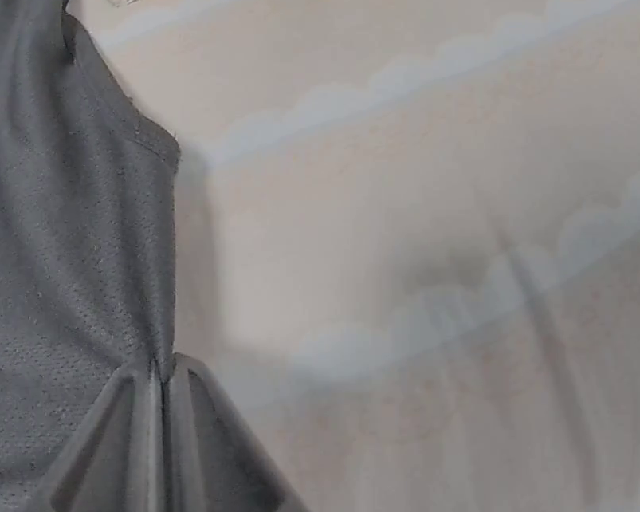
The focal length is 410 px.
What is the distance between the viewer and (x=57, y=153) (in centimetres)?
11.2

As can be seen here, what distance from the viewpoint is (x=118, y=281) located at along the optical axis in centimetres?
10.4

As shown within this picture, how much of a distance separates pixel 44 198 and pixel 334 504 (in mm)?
121

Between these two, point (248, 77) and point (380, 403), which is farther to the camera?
point (248, 77)

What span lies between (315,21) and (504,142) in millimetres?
83

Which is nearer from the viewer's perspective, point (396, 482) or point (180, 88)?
point (396, 482)

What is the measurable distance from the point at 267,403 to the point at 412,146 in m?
0.088

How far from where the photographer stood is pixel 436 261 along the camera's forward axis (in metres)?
0.126

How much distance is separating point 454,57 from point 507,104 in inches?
1.00

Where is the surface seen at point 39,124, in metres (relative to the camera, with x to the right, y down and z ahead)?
(-0.093, -0.042, 0.112)

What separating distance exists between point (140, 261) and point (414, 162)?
89mm

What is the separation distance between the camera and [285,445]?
0.366ft

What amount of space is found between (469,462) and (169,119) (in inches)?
5.60

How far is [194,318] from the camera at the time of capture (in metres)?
0.119

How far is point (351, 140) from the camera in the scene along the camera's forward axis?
0.137m

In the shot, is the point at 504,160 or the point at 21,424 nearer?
the point at 21,424

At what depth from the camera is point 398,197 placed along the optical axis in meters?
0.131

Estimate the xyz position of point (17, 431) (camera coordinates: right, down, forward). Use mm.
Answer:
(-77, 55, 93)

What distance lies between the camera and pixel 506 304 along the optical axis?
0.123 metres

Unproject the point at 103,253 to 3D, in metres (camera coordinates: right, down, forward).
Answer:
(-0.059, 0.001, 0.106)

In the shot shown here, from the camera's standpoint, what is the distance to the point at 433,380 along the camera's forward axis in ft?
0.385
